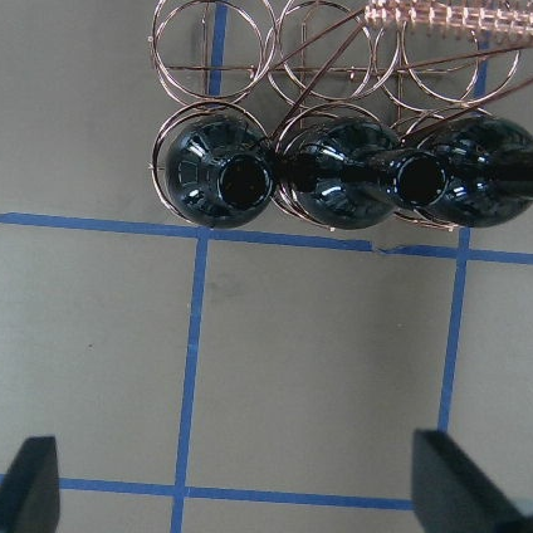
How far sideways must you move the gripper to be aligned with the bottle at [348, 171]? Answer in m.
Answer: right 0.079 m
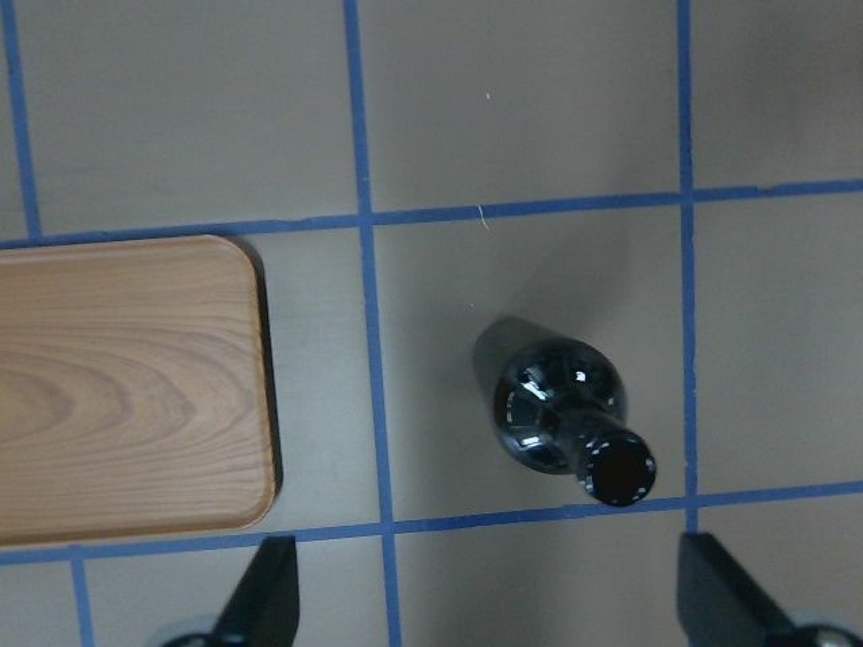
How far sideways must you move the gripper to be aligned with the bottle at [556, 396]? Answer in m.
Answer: right 0.048 m
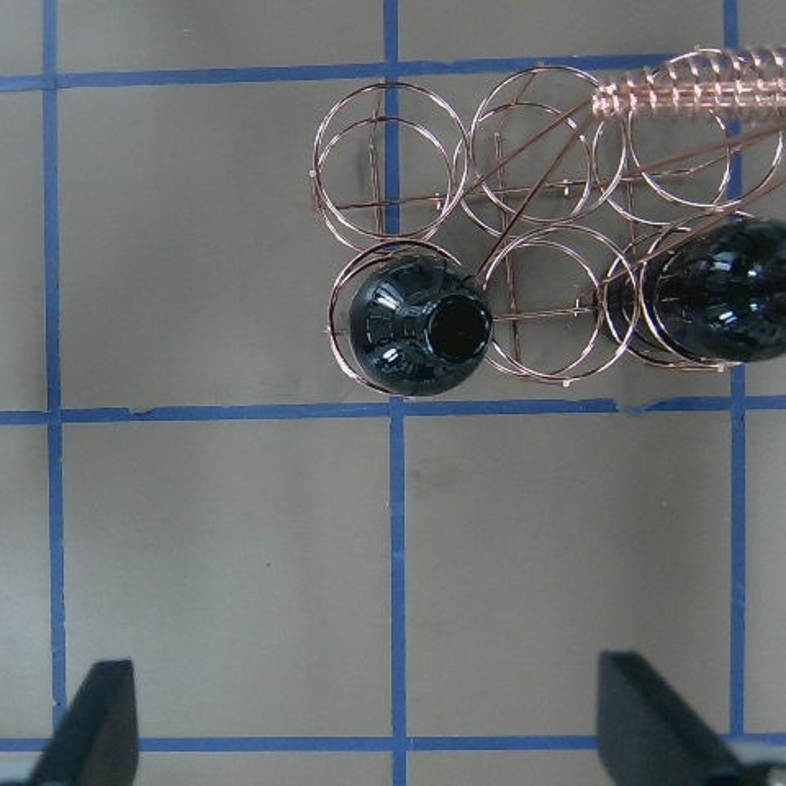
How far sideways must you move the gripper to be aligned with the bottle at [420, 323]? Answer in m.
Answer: right 0.032 m
